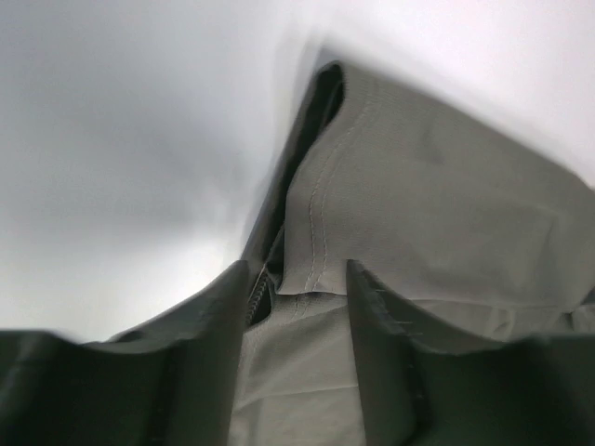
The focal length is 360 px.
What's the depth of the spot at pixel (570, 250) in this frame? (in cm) approximately 31.9cm
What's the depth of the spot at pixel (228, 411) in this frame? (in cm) approximately 10.7cm
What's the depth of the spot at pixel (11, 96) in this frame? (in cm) approximately 10.8cm
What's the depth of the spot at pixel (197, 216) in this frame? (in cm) approximately 15.1cm
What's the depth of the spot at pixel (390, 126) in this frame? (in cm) approximately 16.7cm
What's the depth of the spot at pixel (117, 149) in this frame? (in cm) approximately 12.8cm
